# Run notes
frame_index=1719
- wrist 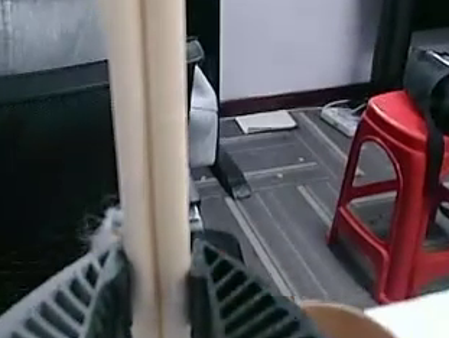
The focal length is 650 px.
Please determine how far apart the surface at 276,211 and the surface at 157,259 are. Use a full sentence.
As the crow flies, the surface at 276,211 to the surface at 157,259 is 1.93 m.
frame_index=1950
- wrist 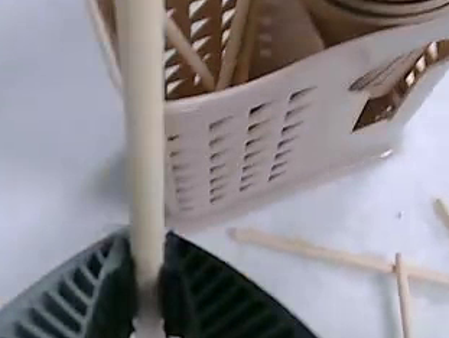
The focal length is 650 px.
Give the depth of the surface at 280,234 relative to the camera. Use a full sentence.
The picture puts the surface at 280,234 at a depth of 0.33 m.
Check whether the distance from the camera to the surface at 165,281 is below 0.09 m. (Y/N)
N
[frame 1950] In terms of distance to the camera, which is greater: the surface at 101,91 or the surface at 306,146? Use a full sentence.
For the surface at 101,91 versus the surface at 306,146, the deeper object is the surface at 101,91.
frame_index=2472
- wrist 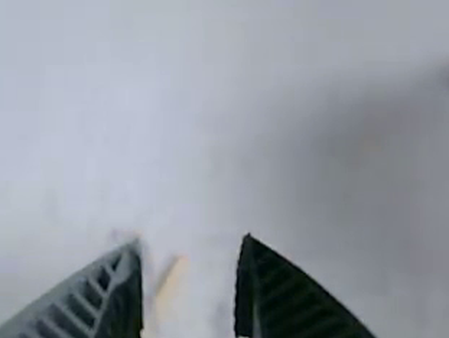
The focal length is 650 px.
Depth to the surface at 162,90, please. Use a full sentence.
From where the picture was taken, the surface at 162,90 is about 0.25 m away.
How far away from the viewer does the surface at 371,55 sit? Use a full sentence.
The z-distance from the camera to the surface at 371,55 is 0.26 m.
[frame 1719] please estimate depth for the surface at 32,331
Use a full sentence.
Measured from the camera, the surface at 32,331 is 0.10 m away.
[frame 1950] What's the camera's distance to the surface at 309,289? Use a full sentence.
The estimated depth of the surface at 309,289 from the camera is 0.33 m.
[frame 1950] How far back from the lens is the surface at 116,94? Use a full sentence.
The surface at 116,94 sits 0.35 m from the camera.
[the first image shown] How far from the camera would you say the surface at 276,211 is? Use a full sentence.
Relative to the camera, the surface at 276,211 sits at a depth of 2.05 m.
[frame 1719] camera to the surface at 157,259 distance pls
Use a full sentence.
Along the camera's viewing axis, the surface at 157,259 is 0.13 m out.
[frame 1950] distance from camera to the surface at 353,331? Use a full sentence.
Measured from the camera, the surface at 353,331 is 0.33 m away.
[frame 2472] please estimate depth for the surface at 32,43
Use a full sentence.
In camera coordinates, the surface at 32,43 has a depth of 0.26 m.
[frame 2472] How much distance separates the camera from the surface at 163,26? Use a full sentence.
From the lens, the surface at 163,26 is about 0.26 m away.
